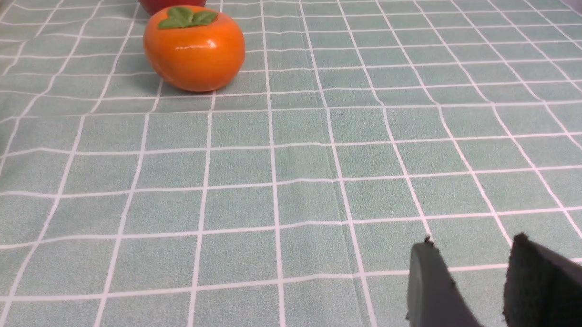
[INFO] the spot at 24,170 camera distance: 0.309 meters
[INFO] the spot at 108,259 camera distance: 0.255 meters
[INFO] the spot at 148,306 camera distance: 0.231 meters
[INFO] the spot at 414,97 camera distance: 0.384 meters
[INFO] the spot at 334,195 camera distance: 0.293 meters
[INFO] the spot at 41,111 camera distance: 0.360 meters
